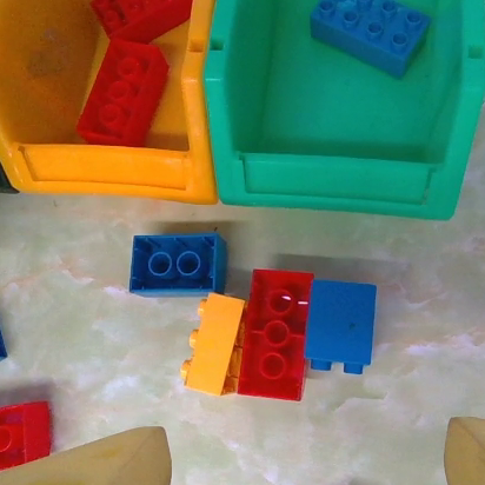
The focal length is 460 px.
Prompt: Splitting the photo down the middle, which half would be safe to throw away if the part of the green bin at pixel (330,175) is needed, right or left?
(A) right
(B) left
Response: B

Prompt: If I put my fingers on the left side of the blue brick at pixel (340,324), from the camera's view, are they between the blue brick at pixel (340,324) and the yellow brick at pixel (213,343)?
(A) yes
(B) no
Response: A

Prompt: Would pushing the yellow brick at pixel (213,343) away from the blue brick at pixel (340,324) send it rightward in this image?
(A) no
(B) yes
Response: A

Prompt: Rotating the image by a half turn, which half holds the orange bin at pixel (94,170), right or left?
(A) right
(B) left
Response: A

